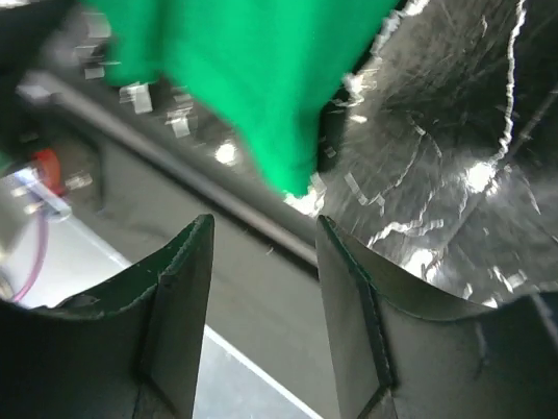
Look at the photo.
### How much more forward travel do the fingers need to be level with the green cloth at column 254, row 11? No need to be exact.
8 cm

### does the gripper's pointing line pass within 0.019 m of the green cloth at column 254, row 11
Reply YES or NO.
NO

